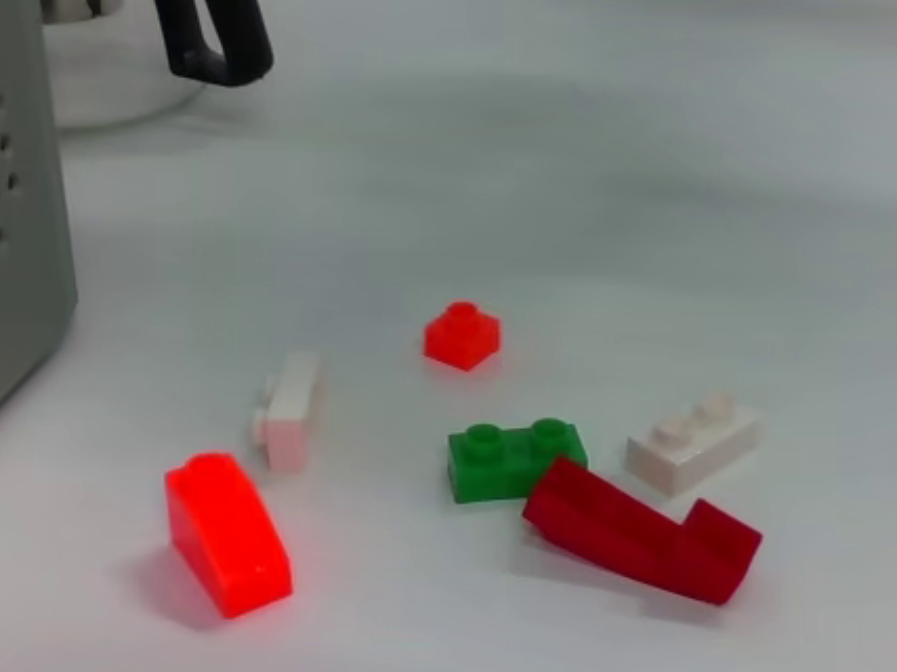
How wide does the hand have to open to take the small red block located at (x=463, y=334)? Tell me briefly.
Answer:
The small red block located at (x=463, y=334): about 2.1cm.
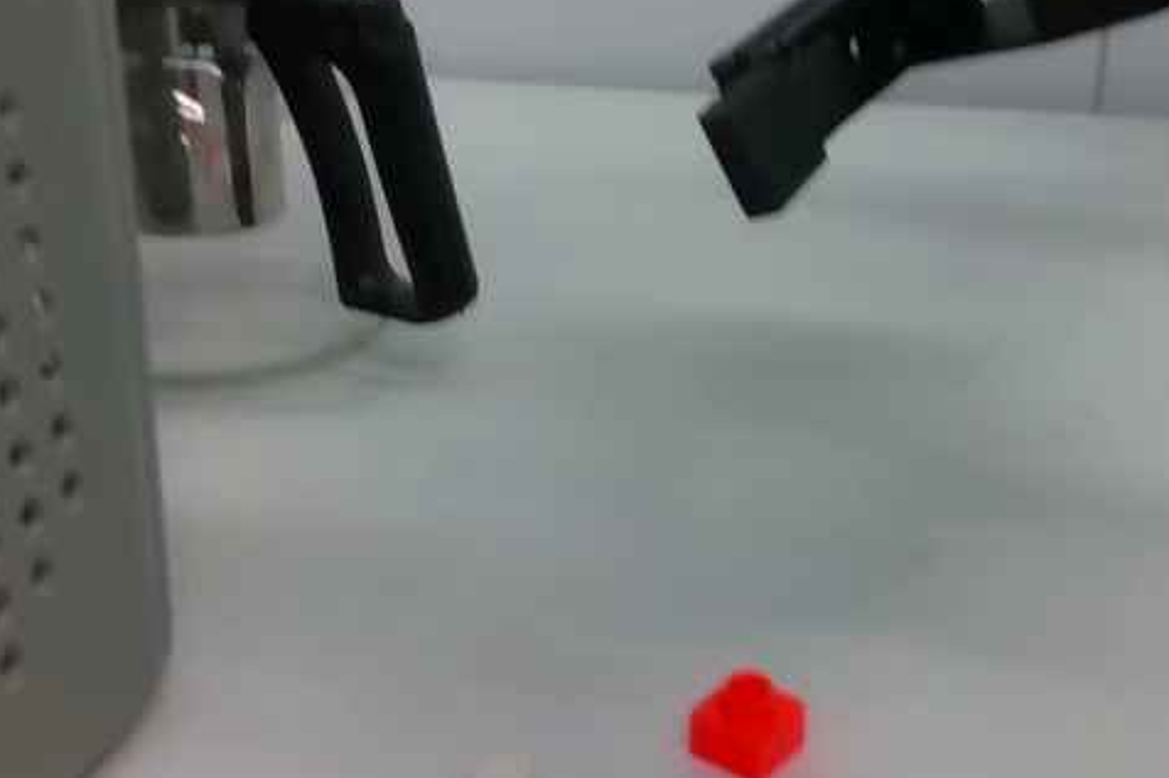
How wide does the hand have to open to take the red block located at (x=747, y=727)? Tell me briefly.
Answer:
The red block located at (x=747, y=727): about 1.8cm.
